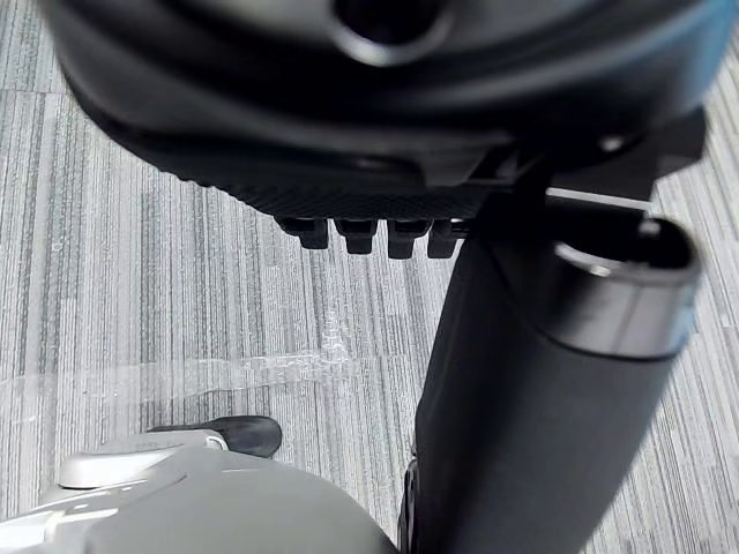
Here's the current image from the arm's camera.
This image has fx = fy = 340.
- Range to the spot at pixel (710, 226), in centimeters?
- About 105 cm from the camera.
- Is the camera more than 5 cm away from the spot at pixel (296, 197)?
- yes
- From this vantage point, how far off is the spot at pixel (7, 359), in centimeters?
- It's roughly 49 cm from the lens.
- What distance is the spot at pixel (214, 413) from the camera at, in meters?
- 0.55 m, roughly.
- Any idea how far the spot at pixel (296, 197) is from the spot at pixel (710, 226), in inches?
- Roughly 57 in in a straight line.
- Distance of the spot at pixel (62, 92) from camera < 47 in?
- yes
